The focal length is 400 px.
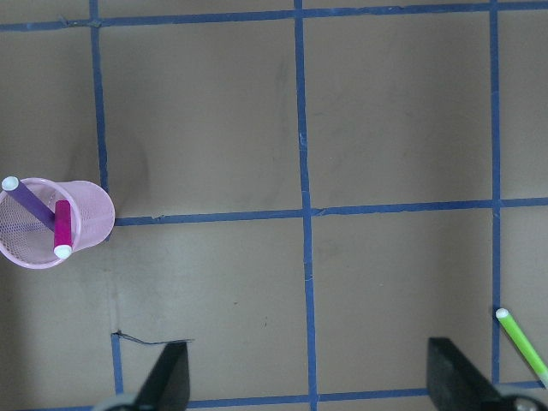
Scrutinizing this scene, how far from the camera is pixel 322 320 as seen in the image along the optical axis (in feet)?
1.65

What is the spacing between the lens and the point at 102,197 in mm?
464

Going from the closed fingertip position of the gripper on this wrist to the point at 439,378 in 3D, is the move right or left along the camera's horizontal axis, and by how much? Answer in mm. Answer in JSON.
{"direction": "right", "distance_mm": 43}

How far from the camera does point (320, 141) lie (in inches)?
19.17

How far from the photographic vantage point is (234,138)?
0.48m

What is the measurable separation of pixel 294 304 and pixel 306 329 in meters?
0.04

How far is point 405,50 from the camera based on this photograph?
18.90 inches

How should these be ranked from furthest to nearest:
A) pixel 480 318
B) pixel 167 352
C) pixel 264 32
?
pixel 480 318
pixel 264 32
pixel 167 352

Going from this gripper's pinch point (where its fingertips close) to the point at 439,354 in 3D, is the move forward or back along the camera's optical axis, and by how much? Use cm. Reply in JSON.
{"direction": "back", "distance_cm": 2.7}

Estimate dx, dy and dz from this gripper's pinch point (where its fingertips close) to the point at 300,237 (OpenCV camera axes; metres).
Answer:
(0.020, -0.018, 0.335)

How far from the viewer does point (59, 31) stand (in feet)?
1.55

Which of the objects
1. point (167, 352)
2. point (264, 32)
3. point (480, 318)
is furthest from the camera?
point (480, 318)

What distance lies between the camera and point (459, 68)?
48.3 cm

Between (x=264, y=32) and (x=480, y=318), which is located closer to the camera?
(x=264, y=32)

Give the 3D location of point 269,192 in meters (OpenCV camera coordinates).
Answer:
(-0.008, -0.016, 0.491)

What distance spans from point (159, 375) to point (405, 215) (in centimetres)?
42.5

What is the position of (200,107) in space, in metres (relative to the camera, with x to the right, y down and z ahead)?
(-0.091, -0.119, 0.481)

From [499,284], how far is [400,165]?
7.83 inches

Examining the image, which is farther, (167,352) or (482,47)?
(482,47)

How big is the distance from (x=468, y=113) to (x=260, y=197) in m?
0.28

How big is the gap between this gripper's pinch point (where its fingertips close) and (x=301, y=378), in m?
0.39

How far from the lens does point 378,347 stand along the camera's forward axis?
0.51 m

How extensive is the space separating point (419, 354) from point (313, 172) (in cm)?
27.0

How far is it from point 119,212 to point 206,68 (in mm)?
205

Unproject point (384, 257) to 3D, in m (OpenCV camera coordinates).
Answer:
(0.137, 0.065, 0.499)

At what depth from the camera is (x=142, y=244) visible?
0.49m
